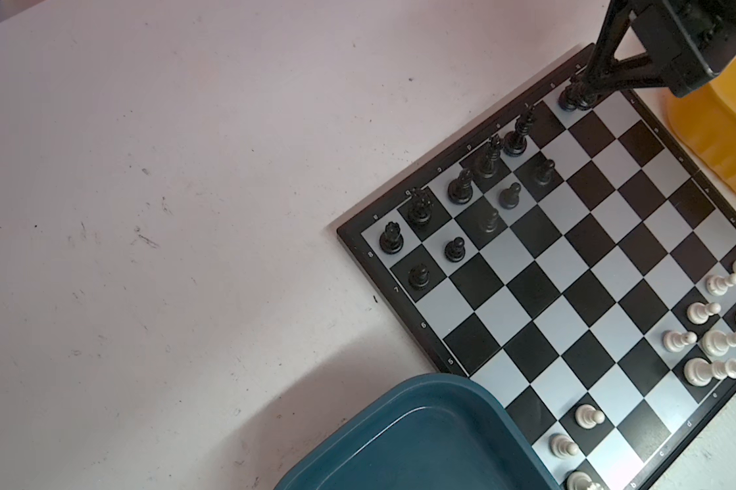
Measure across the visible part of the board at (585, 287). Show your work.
Physical size ≈ 28.5 cm
Edges: (458, 137), (703, 426)
Size in the image = √((703 - 458)² + (426 - 137)²) = 379 px
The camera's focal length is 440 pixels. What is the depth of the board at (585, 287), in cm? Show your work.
Depth = focal length · physical size / size in the image = 440 · 28.5 / 379 = 33.1 cm
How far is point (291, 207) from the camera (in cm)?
34.7
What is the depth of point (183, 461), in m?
0.303
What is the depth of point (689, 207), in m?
0.373
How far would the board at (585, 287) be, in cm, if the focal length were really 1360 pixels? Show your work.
Depth = focal length · physical size / size in the image = 1360 · 28.5 / 379 = 102.3 cm
